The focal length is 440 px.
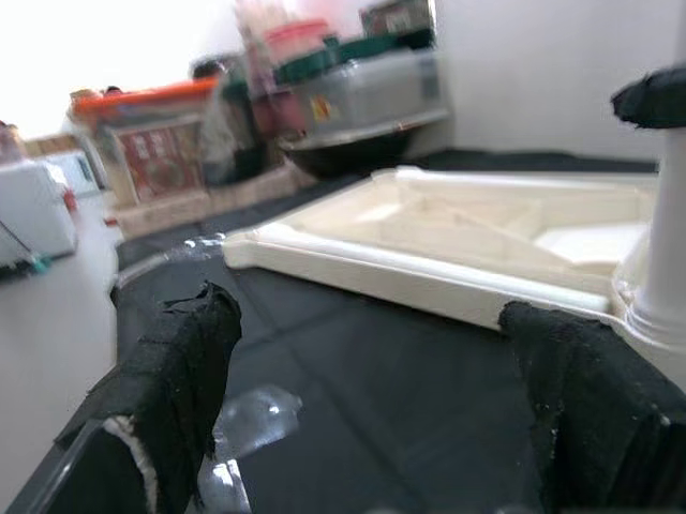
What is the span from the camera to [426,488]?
9.04 inches

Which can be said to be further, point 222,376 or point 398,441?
point 398,441

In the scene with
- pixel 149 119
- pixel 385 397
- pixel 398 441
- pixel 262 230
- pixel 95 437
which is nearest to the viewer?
pixel 95 437

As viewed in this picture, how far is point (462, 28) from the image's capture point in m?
0.909

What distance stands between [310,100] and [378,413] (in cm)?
86.6

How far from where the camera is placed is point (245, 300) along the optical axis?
19.13 inches

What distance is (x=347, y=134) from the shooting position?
3.041 ft

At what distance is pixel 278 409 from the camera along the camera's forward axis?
0.311m

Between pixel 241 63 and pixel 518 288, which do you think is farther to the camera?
pixel 241 63

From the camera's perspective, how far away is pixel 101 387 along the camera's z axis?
0.065 m

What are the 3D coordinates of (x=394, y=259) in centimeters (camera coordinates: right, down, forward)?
(4.8, 0.5, 43.8)

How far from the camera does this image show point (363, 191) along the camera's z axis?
717mm

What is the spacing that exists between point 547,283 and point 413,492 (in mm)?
194

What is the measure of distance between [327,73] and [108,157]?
558mm

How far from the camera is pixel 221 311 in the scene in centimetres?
9.5

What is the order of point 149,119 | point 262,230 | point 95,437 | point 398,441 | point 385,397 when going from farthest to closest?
point 149,119
point 262,230
point 385,397
point 398,441
point 95,437

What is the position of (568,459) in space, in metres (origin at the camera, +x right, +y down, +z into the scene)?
(0.038, 0.035, 0.075)

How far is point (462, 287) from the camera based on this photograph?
0.365 metres

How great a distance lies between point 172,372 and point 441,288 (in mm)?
329

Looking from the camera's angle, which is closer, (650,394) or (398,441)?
(650,394)

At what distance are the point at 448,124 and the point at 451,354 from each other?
2.618 ft

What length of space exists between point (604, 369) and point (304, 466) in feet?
0.751

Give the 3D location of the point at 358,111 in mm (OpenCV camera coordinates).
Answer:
(23, -296, 905)
